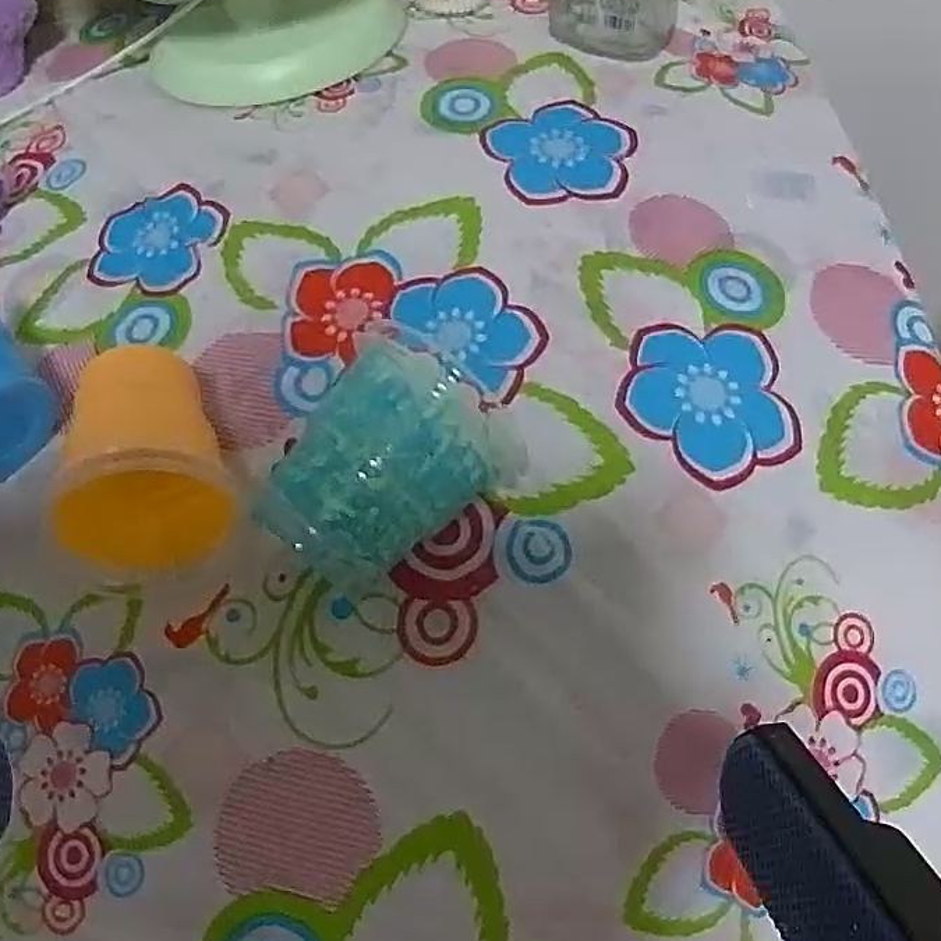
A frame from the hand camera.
To drag the orange cup toward the middle of the image, which side of it do you hold, left or right?
=> Right
Drag the orange cup horizontally toward the nearest side edge of the frame. Which of its sides is at the back, right or left?
=> Right
